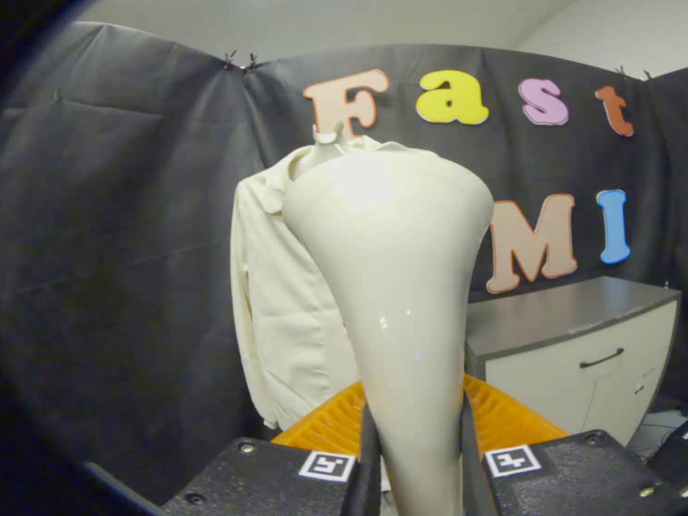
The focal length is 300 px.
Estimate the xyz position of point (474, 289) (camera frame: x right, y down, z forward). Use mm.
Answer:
(381, 109, 827)

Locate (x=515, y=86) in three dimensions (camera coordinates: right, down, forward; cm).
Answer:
(53.2, -67.6, 73.5)

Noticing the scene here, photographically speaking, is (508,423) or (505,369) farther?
(505,369)

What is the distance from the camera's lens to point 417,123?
2.615 ft

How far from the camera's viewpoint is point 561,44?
3.409 feet

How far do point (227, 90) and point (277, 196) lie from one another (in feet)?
1.959

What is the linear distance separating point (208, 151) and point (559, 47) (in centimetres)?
208.6

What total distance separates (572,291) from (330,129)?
86.1 cm

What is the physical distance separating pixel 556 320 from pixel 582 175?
662 millimetres

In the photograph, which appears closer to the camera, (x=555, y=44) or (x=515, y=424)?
(x=515, y=424)

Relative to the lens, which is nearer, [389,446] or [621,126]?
[389,446]

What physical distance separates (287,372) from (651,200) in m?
1.366

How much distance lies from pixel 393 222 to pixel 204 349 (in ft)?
2.187

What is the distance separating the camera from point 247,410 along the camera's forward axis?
63.5 centimetres

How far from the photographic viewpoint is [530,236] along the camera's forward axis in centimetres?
78.0

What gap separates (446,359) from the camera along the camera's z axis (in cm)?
9.9

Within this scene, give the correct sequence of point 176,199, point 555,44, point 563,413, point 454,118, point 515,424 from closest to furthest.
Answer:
point 515,424
point 563,413
point 176,199
point 454,118
point 555,44

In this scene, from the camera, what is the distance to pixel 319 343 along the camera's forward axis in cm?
50.4

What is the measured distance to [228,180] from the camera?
2.446 feet

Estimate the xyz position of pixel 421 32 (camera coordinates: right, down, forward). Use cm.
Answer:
(35.7, -163.2, 133.5)

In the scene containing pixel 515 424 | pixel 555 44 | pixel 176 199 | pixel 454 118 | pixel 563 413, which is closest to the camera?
pixel 515 424

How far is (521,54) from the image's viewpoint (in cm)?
71.4

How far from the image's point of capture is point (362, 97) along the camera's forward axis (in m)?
0.800
